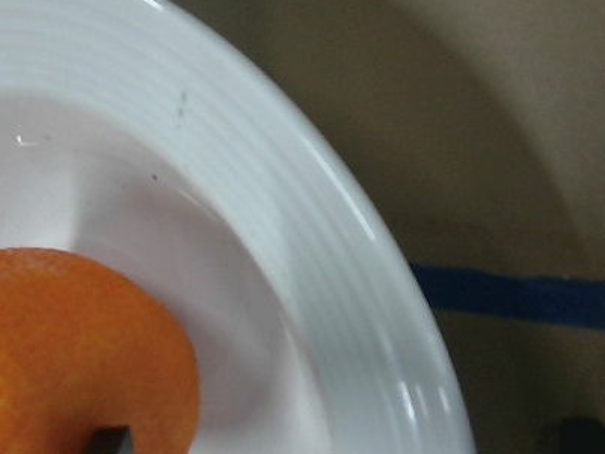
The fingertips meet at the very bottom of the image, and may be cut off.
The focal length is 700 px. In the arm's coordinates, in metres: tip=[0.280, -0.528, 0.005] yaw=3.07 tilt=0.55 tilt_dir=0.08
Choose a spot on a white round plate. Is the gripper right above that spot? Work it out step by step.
White round plate: pixel (18, 98)
Where the gripper would land: (342, 438)
Offset right in the image ≈ -0.079 m
Offset up in the image ≈ 0.077 m
Image right, in the arm's axes = (cos(yaw), sin(yaw)) = (cos(3.07), sin(3.07)) = (-0.997, 0.072)
Image up, in the arm's axes = (-sin(yaw), cos(yaw)) = (-0.072, -0.997)
Move = offset right × image right + offset up × image up = -0.079 × (-0.997, 0.072) + 0.077 × (-0.072, -0.997) = (0.073, -0.082) m
New position = tip + move = (0.280, -0.528) + (0.073, -0.082) = (0.353, -0.610) m
Distance to move = √(0.073² + (-0.082)²) = 0.110 m
Lined up (within 0.02 m)? 0.110 ≥ 0.02, so no
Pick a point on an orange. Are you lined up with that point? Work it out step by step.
Orange: pixel (11, 352)
Where the gripper would land: (342, 438)
Offset right in the image ≈ -0.048 m
Offset up in the image ≈ 0.030 m
Image right, in the arm's axes = (cos(yaw), sin(yaw)) = (cos(3.07), sin(3.07)) = (-0.997, 0.072)
Image up, in the arm's axes = (-sin(yaw), cos(yaw)) = (-0.072, -0.997)
Move = offset right × image right + offset up × image up = -0.048 × (-0.997, 0.072) + 0.030 × (-0.072, -0.997) = (0.046, -0.033) m
New position = tip + move = (0.280, -0.528) + (0.046, -0.033) = (0.326, -0.561) m
Distance to move = √(0.046² + (-0.033)²) = 0.057 m
Lined up (within 0.02 m)? 0.057 ≥ 0.02, so no
